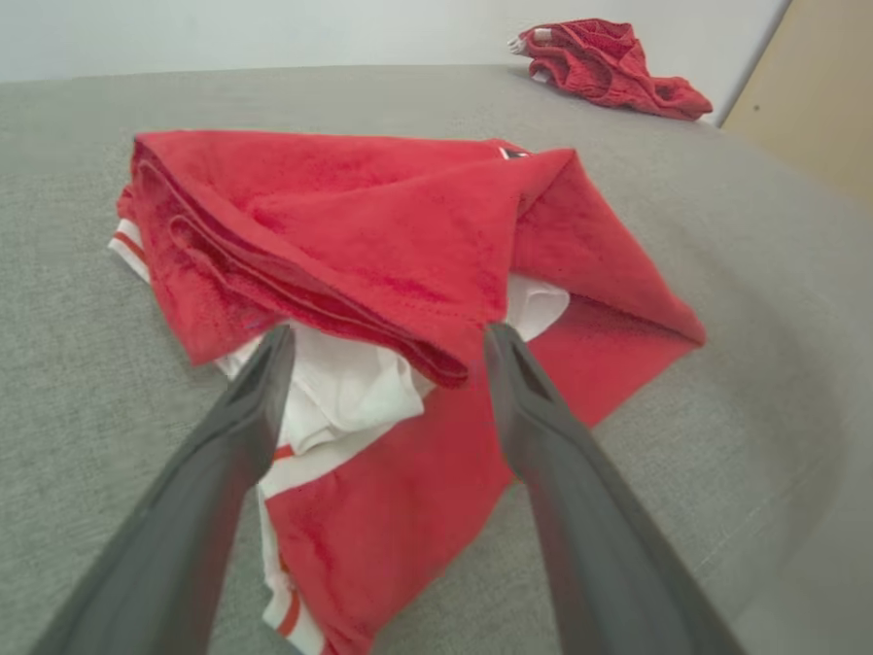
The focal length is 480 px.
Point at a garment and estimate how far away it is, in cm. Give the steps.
Position in the image: (588, 53)
Endpoints: (605, 105), (620, 24)
Size in pixels = √((620 − 605)² + (105 − 24)²) = 82 px
Real size ≈ 7.9 cm
Depth = focal length × real size / size in pixels = 480 × 7.9 / 82 = 46.2 cm
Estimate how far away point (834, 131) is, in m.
1.03
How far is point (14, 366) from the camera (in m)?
0.15
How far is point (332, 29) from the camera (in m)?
0.59
